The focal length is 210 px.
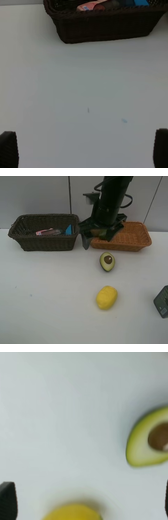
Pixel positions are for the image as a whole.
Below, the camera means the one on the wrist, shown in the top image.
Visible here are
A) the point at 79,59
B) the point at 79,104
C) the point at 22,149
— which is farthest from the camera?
the point at 79,59

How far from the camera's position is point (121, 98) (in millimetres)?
439

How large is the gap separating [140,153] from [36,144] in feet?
0.60

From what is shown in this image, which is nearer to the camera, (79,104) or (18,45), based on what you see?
(79,104)

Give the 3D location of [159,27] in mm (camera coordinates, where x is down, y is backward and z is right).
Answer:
(-152, -578, 201)

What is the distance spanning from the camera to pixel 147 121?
1.348 ft

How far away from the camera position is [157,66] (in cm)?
49.4

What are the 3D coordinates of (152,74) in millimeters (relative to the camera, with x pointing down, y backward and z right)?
(-21, -480, 152)

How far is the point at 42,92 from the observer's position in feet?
1.44

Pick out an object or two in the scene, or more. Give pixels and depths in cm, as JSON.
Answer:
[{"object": "dark basket", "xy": [105, 24], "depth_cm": 49.1}, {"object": "pink bottle", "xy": [88, 6], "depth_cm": 58.0}]

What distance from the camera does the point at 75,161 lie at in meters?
0.36

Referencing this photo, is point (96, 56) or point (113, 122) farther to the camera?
point (96, 56)

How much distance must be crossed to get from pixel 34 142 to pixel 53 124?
0.149 ft

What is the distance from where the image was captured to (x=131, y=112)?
1.379ft

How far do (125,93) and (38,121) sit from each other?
0.19m

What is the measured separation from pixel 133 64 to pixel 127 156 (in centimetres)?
21.5

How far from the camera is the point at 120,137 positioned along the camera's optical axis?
1.277 feet

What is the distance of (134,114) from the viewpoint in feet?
1.37
